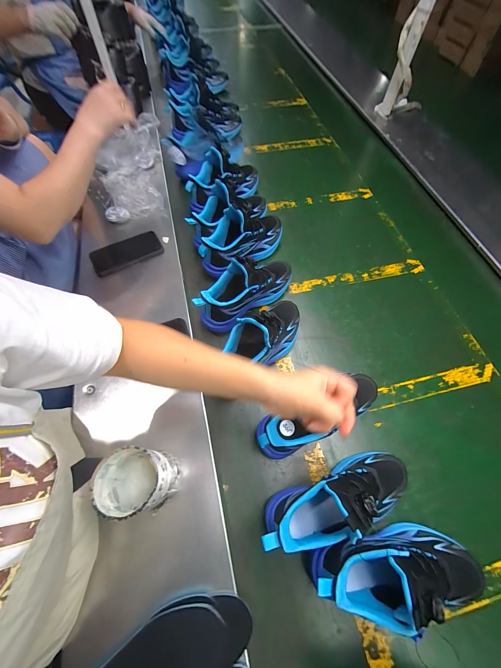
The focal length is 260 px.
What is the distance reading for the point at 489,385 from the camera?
21.16 inches

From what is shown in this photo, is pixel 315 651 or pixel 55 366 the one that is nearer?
pixel 55 366

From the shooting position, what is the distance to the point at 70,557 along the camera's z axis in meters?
0.319

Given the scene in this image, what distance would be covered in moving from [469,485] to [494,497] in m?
0.042

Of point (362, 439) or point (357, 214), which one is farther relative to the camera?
point (357, 214)

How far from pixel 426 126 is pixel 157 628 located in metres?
1.511

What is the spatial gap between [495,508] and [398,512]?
171 mm

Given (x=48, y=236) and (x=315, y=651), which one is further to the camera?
(x=48, y=236)

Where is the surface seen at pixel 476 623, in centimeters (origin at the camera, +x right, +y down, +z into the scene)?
(33.0, 42.2, 38.0)

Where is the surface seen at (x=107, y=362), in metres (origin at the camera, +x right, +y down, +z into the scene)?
(-0.153, 0.031, 0.279)

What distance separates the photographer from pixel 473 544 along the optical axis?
417 millimetres

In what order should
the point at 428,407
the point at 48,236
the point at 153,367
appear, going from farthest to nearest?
the point at 428,407
the point at 48,236
the point at 153,367

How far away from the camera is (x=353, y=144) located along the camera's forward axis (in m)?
1.098

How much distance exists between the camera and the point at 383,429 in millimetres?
495

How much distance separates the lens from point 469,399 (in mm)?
523

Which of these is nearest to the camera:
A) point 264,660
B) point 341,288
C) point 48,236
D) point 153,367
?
point 153,367

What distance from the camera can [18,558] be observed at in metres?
0.178

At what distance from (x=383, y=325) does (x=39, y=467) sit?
622mm

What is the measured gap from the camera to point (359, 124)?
3.404 feet

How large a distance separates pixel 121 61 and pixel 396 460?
1.357 metres

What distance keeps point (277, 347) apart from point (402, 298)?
0.355 metres

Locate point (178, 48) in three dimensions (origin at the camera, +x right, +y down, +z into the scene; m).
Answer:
(-0.290, -1.144, 1.044)

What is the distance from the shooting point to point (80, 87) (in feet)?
3.183
